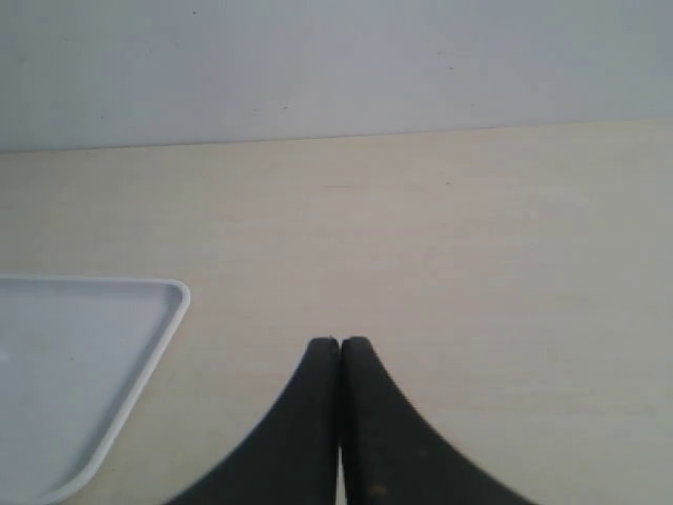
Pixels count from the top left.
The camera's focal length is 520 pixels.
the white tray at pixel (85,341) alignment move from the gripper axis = left by 183 millimetres, down by 136 millimetres
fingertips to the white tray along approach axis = 234 millimetres
